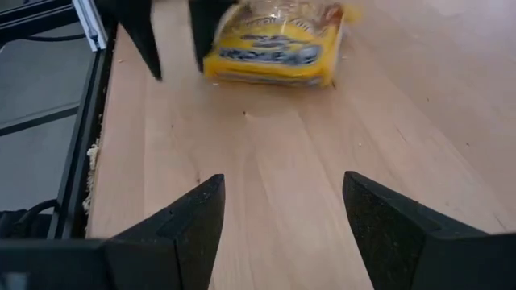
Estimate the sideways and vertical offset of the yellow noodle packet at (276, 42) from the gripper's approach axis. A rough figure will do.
right by 0.01 meters, then up by 0.06 meters

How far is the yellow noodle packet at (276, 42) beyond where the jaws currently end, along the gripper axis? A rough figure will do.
about 0.18 meters

